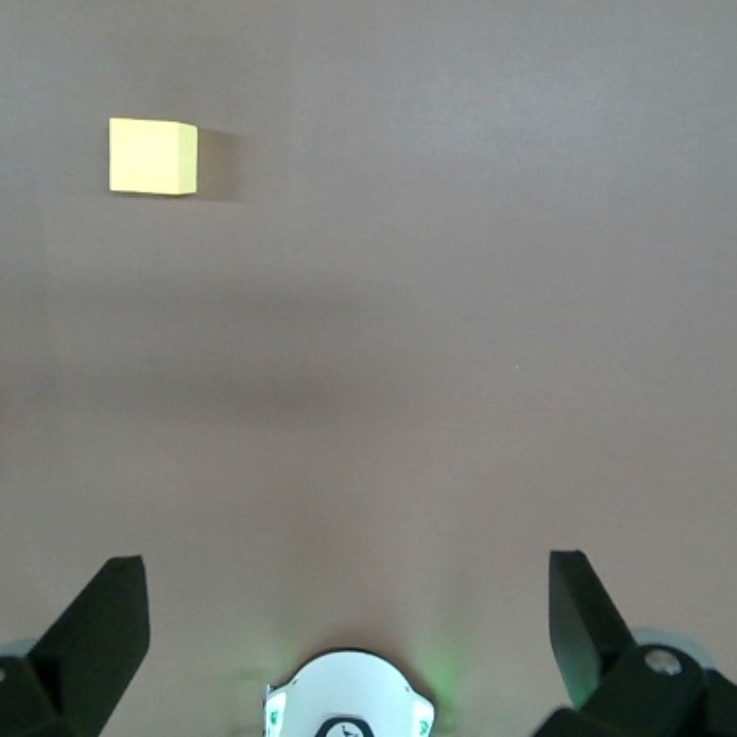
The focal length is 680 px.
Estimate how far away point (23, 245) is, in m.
0.669
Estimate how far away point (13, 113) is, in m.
0.644
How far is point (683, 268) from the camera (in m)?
0.671
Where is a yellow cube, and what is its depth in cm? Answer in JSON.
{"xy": [152, 150], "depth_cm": 59.2}
